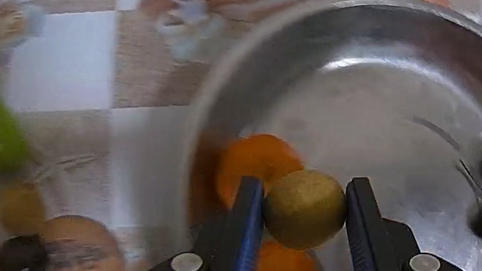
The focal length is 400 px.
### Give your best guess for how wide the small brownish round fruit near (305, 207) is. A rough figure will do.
25 mm

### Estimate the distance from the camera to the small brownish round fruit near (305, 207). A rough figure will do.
110 mm

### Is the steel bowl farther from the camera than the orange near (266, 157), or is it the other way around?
the steel bowl

